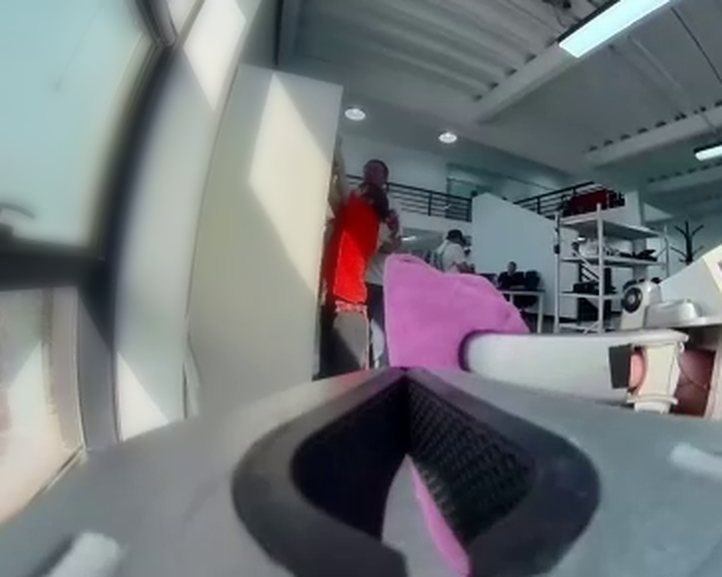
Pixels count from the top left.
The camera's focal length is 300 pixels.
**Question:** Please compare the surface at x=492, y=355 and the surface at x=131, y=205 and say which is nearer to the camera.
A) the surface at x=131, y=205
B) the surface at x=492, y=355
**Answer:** B)

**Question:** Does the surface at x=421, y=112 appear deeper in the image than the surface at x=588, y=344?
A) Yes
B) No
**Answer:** A)

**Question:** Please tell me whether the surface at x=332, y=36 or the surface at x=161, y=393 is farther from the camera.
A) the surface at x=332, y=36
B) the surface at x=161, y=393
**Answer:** A)

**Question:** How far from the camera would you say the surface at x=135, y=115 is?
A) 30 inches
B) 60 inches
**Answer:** A)

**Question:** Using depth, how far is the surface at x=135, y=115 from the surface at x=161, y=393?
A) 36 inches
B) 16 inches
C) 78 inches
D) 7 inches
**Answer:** A)

